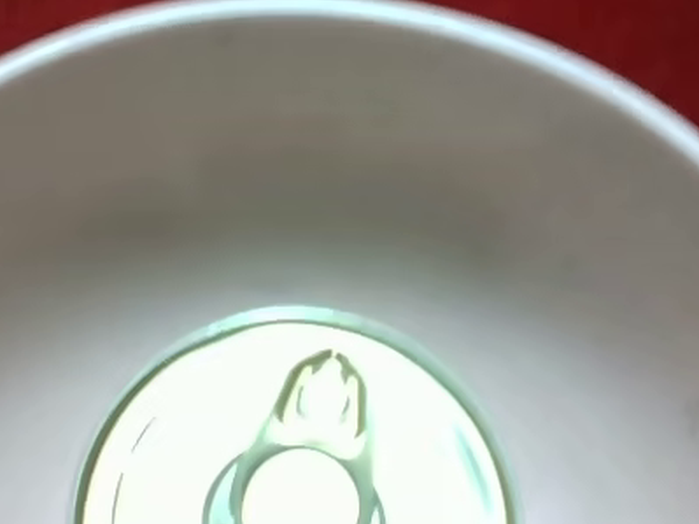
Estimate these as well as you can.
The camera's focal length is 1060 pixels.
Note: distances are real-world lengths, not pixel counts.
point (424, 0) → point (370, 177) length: 7.4 cm.
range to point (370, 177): 18.3 cm.
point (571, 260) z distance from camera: 17.4 cm.
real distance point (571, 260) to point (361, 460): 4.6 cm.
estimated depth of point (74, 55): 15.6 cm.
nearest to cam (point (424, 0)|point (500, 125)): Point (500, 125).
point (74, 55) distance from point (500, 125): 6.5 cm.
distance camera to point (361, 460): 16.7 cm.
